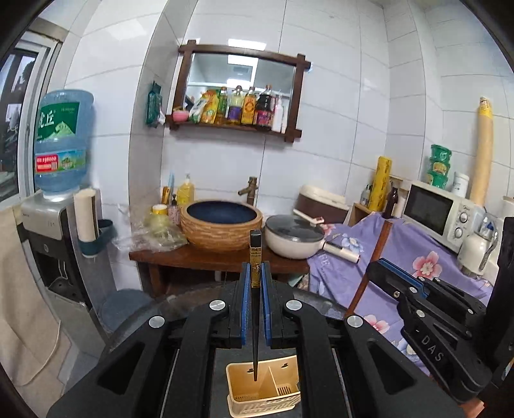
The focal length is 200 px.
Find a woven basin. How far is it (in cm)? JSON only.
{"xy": [215, 225], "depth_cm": 75.7}
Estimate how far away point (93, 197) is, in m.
0.49
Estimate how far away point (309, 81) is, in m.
0.98
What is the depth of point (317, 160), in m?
1.16
